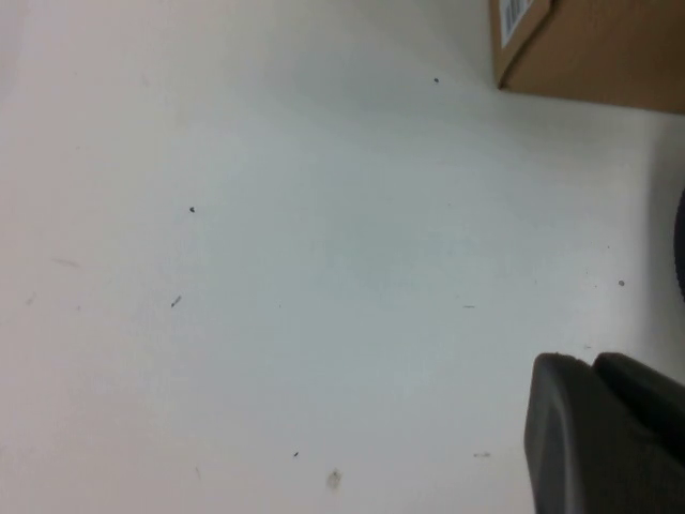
Query: What's the camera depth reading for the spot at pixel column 364, row 196?
Result: 35.5 cm
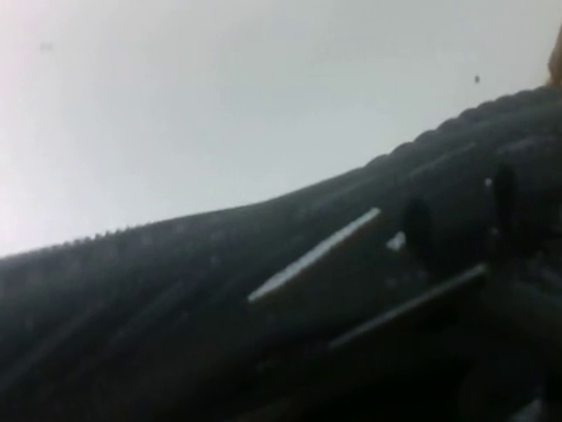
Query: What's the camera depth reading for the spot at pixel column 192, row 182?
Result: 39.4 cm
